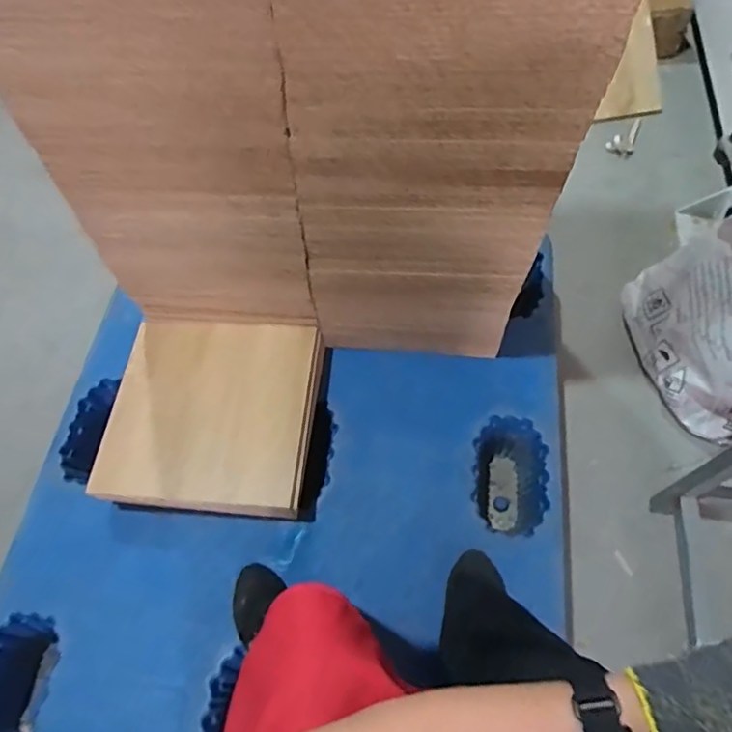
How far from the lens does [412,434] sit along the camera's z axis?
1126mm

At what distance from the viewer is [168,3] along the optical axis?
0.606 m

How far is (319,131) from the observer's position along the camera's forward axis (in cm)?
71.0

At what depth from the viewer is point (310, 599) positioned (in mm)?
562

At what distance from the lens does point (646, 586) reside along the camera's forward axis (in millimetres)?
1049

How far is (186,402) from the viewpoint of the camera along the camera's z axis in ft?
3.499

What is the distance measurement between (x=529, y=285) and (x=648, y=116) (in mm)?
844

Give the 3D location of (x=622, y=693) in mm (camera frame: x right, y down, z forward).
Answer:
(160, 205, 353)

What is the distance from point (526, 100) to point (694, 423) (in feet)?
2.851

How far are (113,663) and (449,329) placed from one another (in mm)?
838

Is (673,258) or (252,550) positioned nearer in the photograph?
(252,550)

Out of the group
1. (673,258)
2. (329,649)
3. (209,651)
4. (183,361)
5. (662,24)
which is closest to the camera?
(329,649)

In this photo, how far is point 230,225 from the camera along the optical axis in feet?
2.855

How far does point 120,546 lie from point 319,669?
646 millimetres

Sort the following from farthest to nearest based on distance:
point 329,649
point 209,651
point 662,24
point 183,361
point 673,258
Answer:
point 662,24 > point 673,258 > point 183,361 > point 209,651 > point 329,649

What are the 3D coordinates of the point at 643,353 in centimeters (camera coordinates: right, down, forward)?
(62.0, -2.7, 126.4)

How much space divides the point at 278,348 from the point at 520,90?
65.6 centimetres

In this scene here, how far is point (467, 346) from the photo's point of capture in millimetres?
1137

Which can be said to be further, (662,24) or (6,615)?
(662,24)

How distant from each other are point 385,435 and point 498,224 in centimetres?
48.3

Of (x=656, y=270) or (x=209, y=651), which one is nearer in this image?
(x=209, y=651)

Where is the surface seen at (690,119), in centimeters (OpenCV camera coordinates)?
(100.0, -75.9, 174.0)

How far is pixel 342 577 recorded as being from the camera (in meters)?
0.972
